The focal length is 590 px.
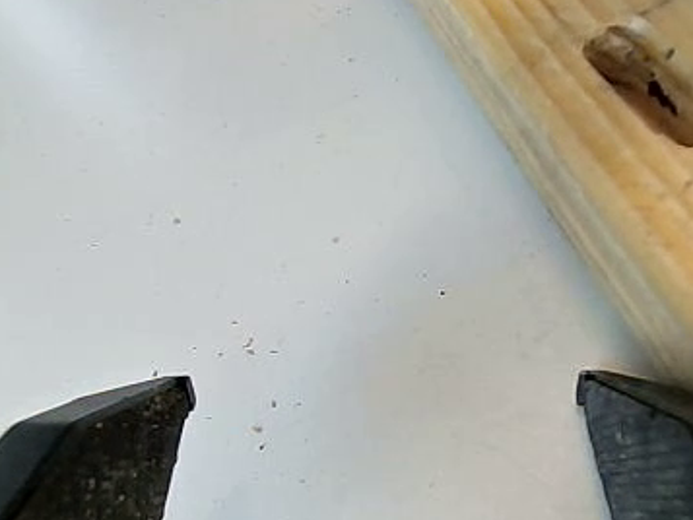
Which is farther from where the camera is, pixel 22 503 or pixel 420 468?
pixel 420 468

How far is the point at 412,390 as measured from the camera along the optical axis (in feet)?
0.363

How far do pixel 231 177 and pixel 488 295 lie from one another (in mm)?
79

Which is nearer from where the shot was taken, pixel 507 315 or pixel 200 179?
pixel 507 315

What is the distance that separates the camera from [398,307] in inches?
4.82

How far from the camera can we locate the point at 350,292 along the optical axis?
0.129 meters

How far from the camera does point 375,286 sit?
0.128m

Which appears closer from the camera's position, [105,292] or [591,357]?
[591,357]

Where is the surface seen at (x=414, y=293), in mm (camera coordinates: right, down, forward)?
(14, 7, 123)

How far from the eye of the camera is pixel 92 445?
0.069 meters

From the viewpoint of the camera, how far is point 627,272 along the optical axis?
9.4cm

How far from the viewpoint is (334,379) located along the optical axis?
4.64 inches

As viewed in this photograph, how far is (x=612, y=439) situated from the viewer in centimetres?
8.4

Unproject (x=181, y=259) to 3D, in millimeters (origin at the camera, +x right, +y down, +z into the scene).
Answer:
(-41, 0, 152)

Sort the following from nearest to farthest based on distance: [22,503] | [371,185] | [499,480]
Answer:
[22,503] → [499,480] → [371,185]

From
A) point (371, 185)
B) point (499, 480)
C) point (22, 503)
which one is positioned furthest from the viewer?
point (371, 185)

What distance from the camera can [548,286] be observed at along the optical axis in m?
0.114

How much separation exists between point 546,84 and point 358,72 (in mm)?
65

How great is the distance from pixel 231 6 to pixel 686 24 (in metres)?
0.143

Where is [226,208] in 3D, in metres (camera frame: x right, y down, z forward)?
(-0.031, -0.013, 0.156)

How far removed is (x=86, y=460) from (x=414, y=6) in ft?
0.485
